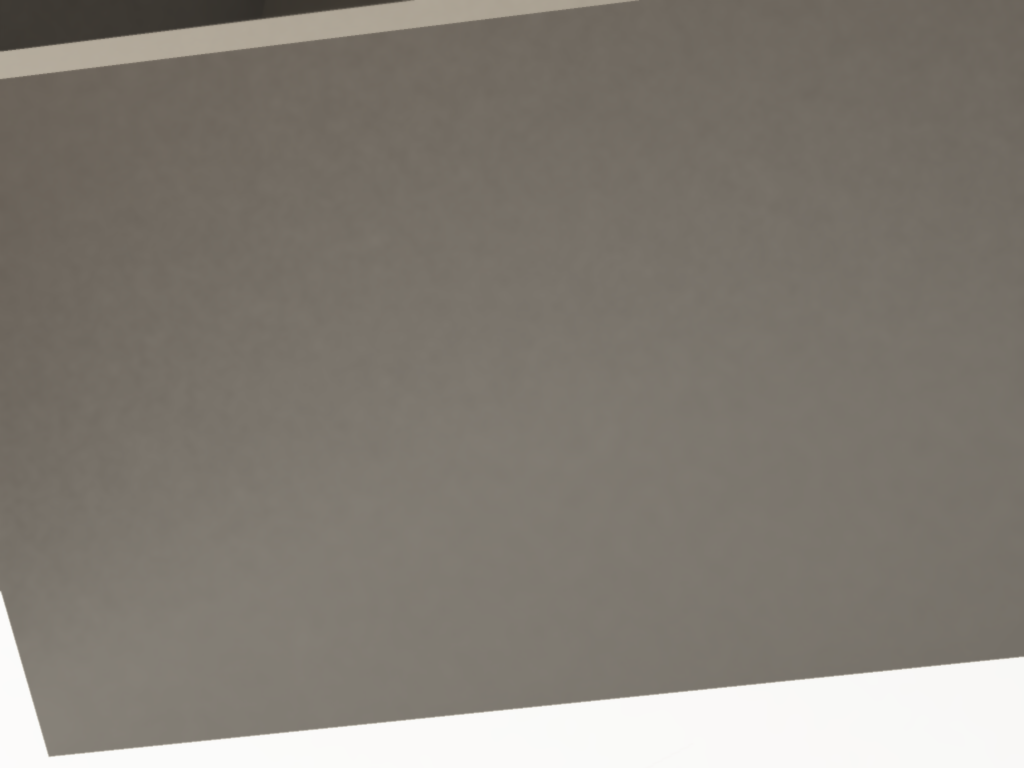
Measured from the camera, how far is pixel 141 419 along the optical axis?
1.340ft

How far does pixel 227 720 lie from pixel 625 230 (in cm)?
11.0

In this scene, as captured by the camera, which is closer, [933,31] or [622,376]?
[933,31]

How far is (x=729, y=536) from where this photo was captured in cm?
41.9

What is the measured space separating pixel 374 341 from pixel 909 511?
0.285 feet

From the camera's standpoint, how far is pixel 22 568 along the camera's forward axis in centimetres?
42.3

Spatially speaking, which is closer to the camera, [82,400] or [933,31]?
[933,31]

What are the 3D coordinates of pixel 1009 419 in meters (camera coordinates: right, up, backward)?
(0.075, -0.005, -0.407)

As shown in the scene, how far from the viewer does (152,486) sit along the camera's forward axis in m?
0.415

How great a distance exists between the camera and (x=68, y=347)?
402 mm

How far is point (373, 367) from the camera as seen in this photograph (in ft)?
1.323

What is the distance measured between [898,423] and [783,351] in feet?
0.072

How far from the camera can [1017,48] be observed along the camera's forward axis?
1.232ft

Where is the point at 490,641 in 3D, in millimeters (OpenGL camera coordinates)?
(-3, -41, -430)

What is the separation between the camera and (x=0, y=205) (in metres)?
0.390

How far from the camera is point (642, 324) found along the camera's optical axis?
399 millimetres

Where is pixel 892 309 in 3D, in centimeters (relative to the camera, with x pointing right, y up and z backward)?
(5.6, 1.1, -39.7)

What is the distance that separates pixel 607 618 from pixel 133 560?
75 mm

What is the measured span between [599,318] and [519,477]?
0.030 meters

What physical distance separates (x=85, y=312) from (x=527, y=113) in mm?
73
